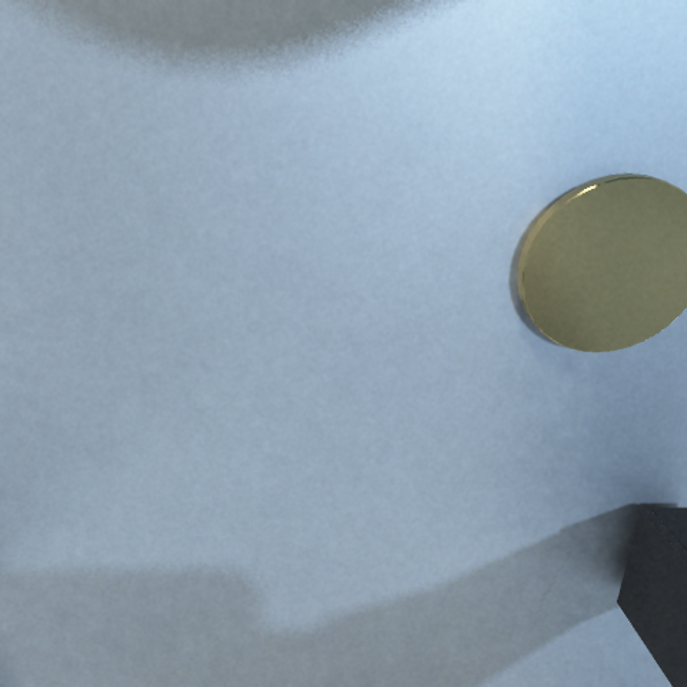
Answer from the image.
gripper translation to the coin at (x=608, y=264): 0.04 metres right, then 0.04 metres up, then 0.00 metres back
